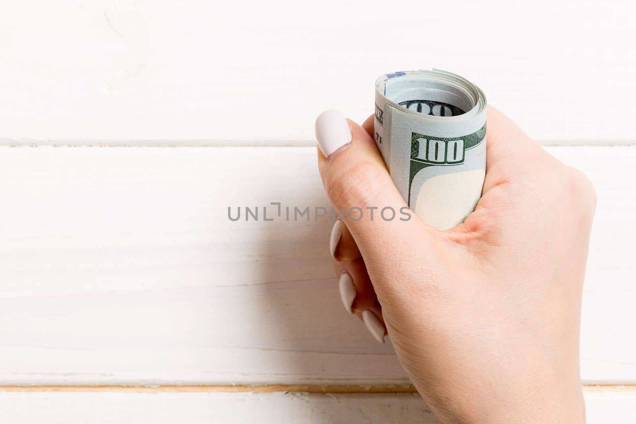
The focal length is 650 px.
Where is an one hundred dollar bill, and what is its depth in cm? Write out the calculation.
Position in the image: (432, 142)
Edges: (415, 70), (453, 227)
Size in pixels = √((453 - 415)² + (227 - 70)²) = 162 px
True size ≈ 5.3 cm
Depth = focal length × true size / size in pixels = 650 × 5.3 / 162 = 21.3 cm
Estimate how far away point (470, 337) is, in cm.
21.0
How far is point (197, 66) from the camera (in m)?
0.27
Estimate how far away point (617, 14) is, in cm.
27.5
